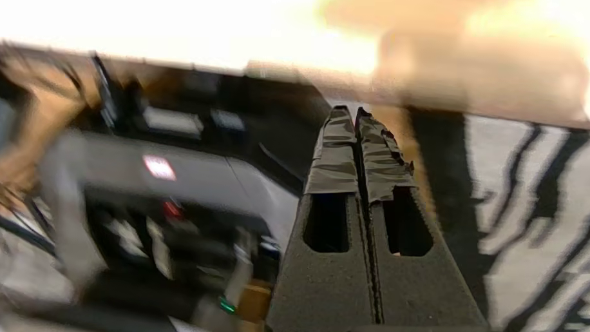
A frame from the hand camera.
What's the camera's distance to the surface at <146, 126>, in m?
0.520 metres
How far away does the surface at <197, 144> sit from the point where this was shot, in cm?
50.1 centimetres
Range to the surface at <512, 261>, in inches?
33.3 inches
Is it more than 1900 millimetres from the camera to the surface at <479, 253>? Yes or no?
no
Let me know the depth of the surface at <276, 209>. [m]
0.504 metres
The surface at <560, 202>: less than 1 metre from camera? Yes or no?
yes
